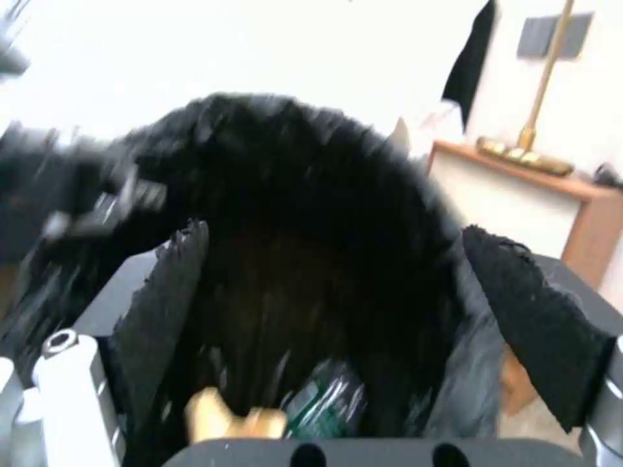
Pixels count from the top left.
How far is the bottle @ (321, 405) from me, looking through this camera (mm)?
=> 349 millimeters.
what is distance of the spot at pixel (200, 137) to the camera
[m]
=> I'd estimate 0.249 meters.
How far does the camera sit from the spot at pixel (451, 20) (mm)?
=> Maybe 1090 millimeters.
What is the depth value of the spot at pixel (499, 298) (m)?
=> It's 0.105 meters away.
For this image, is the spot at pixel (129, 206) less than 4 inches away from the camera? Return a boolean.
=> false
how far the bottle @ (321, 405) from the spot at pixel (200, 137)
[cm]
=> I get 24.4 centimeters.
